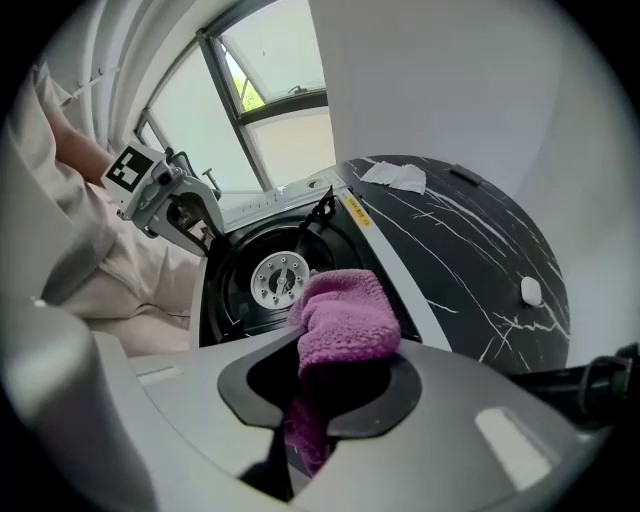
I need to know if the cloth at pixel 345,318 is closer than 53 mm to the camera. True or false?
False
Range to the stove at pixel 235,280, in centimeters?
Maybe 16.3 cm.
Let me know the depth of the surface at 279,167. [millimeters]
It's roughly 1324 mm from the lens.
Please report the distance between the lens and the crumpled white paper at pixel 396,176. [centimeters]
I'd say 35.7 cm.
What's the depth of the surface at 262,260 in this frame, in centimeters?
Its depth is about 18.0 cm.
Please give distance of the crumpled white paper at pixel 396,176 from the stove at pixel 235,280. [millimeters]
They're about 431 mm apart.
